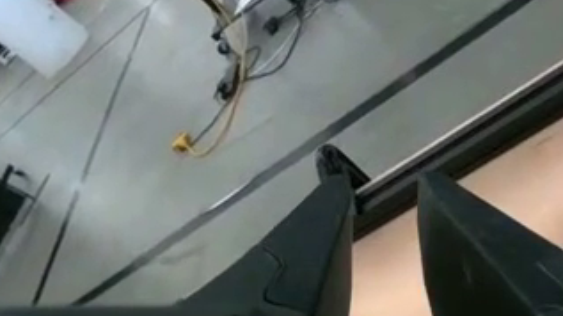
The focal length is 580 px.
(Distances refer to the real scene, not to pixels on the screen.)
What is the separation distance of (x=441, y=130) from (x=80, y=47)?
15.150 feet

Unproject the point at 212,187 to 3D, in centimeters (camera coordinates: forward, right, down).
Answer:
(262.4, -29.9, 12.3)

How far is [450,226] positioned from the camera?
3.21 inches

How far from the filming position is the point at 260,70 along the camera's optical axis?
300.3 centimetres

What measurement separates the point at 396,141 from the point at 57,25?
4414mm

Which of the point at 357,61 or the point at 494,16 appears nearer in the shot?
the point at 494,16

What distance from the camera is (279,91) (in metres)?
2.71

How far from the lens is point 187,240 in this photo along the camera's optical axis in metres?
2.50

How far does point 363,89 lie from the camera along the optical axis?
7.242ft

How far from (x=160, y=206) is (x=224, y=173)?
460mm

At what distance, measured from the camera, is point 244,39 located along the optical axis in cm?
341.8

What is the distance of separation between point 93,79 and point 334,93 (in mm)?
3584

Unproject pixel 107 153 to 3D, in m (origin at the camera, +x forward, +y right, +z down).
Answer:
(3.879, -1.118, -0.041)

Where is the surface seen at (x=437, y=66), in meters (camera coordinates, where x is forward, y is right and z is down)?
(1.957, 0.550, -0.321)

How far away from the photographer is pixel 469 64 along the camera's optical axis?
1828mm

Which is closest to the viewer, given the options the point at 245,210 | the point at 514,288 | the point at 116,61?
the point at 514,288

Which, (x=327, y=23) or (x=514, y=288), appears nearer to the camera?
(x=514, y=288)

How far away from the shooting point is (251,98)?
2882 millimetres

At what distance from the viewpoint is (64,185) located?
4105 mm

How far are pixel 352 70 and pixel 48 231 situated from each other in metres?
2.36

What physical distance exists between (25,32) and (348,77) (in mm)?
4000

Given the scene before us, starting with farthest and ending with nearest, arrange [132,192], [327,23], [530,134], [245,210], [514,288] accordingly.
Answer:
1. [132,192]
2. [327,23]
3. [245,210]
4. [530,134]
5. [514,288]

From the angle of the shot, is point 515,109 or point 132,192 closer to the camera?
point 515,109
